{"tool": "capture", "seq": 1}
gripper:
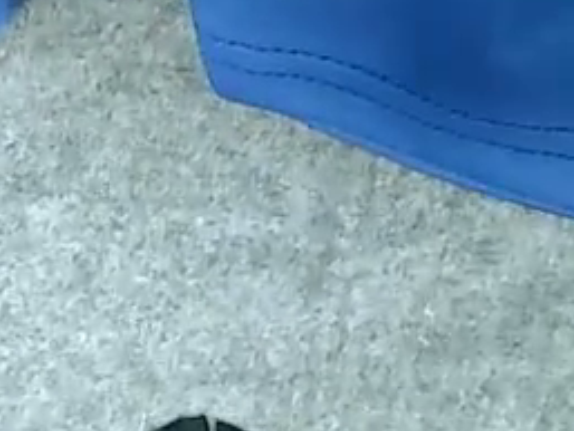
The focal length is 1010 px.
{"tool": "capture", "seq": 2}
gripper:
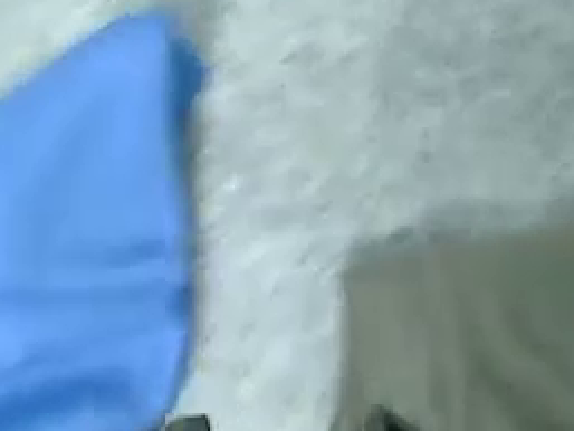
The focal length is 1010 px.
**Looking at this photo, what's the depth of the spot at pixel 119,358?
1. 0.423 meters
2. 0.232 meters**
2

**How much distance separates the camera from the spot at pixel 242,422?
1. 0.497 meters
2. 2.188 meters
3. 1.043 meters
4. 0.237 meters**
4

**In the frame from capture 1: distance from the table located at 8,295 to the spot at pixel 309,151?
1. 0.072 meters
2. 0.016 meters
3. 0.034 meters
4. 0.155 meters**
1

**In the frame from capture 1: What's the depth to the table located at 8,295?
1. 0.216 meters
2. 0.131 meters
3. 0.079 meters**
1

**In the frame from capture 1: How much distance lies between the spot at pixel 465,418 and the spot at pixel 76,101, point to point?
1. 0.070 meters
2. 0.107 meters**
2

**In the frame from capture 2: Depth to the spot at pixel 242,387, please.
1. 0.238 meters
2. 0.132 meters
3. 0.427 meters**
1

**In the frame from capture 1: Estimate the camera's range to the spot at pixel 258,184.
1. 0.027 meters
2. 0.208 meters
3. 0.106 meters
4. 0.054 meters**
2

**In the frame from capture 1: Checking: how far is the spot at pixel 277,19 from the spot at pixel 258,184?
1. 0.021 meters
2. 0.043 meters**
2

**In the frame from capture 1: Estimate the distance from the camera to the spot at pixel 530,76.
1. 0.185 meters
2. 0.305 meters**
1

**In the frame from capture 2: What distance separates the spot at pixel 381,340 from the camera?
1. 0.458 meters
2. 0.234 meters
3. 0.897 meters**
2

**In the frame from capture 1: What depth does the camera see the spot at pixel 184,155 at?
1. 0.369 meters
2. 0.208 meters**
2

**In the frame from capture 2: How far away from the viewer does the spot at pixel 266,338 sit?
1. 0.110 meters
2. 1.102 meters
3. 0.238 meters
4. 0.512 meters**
3

